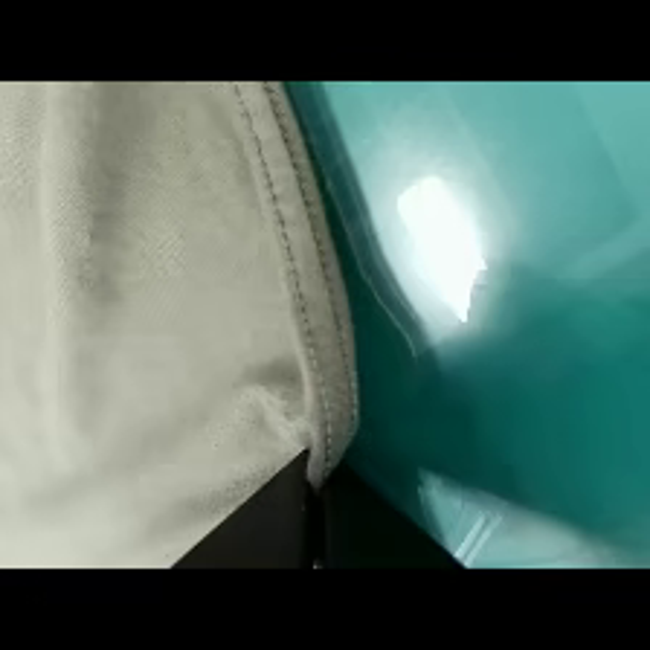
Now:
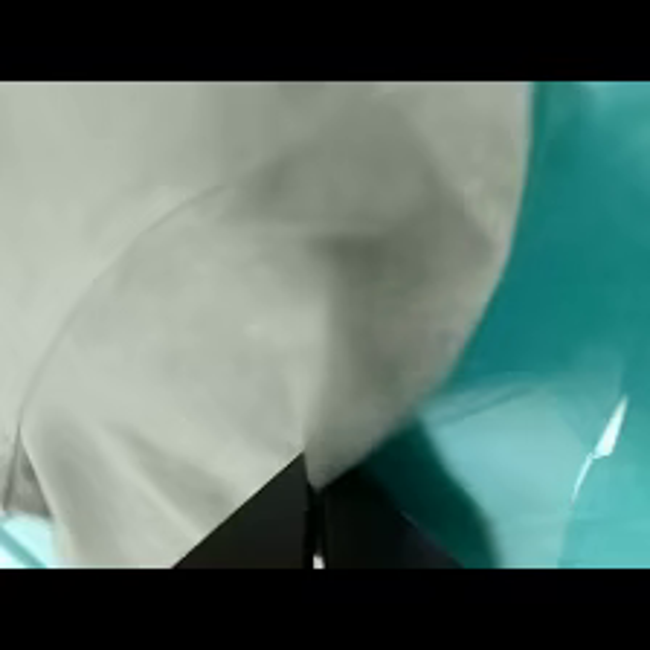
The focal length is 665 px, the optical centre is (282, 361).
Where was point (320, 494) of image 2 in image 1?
on the gripper
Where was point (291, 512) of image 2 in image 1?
on the gripper
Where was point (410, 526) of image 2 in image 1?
on the gripper
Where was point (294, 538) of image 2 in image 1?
on the gripper
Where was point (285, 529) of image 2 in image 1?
on the gripper
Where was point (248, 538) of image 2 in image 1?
on the gripper
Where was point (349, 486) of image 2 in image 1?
on the gripper
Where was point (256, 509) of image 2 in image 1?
on the gripper
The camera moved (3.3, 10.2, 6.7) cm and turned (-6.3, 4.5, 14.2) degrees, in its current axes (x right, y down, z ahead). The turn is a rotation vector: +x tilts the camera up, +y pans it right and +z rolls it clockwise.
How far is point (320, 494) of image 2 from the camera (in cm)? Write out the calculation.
Same point in image 1: it moves with the camera, so can't triangulate
Depth by eye: about 14.4 cm
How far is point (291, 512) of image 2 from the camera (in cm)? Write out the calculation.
Same point in image 1: it moves with the camera, so can't triangulate
Depth by eye: about 12.7 cm
